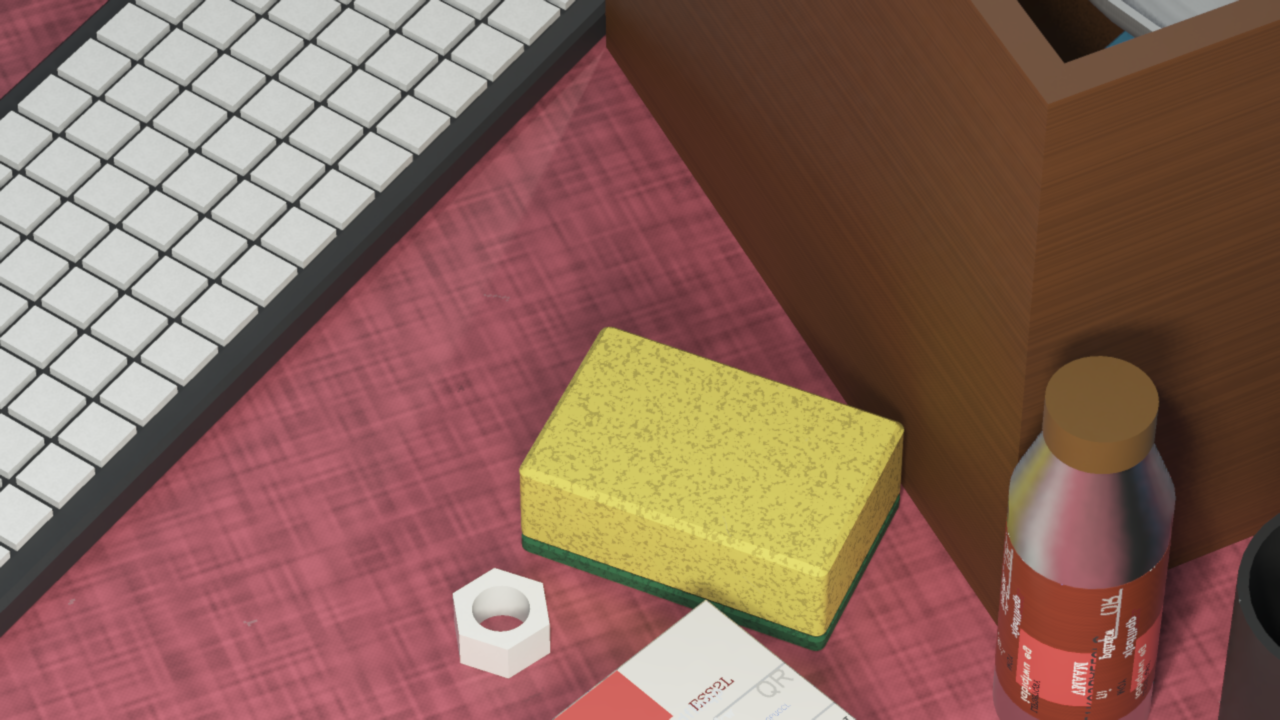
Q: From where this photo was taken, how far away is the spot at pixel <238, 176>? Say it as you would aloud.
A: One hundred sixty centimetres.
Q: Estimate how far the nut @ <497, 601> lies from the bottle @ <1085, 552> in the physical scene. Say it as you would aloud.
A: Nineteen centimetres.
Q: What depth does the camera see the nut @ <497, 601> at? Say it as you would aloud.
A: One hundred fifty centimetres.
